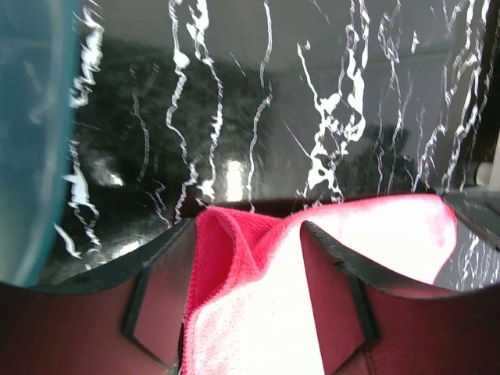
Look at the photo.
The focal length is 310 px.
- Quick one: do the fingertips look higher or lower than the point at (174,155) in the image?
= lower
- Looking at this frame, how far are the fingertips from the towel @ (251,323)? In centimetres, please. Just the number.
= 10.2
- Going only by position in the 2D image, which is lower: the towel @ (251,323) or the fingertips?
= the towel @ (251,323)
